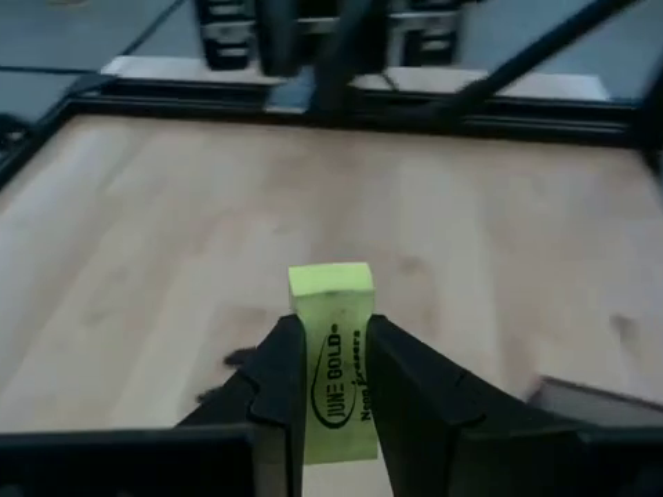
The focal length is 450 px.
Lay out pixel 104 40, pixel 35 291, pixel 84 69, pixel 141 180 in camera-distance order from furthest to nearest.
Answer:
pixel 104 40
pixel 84 69
pixel 141 180
pixel 35 291

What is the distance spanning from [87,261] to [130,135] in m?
0.22

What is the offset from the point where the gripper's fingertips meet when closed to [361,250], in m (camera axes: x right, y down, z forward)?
(0.027, -0.018, 0.321)

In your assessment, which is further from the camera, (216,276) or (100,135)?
(100,135)

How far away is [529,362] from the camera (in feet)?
1.16

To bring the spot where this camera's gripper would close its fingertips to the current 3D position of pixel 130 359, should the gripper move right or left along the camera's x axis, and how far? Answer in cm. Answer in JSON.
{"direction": "left", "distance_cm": 16.1}

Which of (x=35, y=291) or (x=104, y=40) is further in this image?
(x=104, y=40)

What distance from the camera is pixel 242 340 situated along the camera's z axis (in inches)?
14.14

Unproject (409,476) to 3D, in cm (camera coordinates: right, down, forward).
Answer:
(1.3, 3.8, 7.5)

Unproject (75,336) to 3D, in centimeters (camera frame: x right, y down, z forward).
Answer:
(-21.5, 7.4, 35.6)

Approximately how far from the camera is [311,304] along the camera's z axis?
0.10m

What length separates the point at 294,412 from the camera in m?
0.07

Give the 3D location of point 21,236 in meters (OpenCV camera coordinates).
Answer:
(-0.321, -0.012, 0.434)

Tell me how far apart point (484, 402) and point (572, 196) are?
488 millimetres

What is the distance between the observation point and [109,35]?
2.90m

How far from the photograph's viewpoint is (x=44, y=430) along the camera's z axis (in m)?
0.30

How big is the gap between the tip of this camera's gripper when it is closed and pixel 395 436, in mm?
33

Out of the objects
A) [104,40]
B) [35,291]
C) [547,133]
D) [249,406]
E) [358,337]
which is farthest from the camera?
[104,40]

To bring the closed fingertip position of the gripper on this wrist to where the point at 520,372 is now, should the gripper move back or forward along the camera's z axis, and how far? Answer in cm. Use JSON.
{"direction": "forward", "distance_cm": 23.8}

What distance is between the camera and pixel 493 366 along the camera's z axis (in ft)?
1.15

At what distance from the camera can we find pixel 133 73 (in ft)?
2.15

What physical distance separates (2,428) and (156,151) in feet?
1.14

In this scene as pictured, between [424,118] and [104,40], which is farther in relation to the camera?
[104,40]

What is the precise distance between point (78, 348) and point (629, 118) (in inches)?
24.91

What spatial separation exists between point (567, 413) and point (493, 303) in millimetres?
110

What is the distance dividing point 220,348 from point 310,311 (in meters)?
0.27

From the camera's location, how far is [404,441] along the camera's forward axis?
77mm
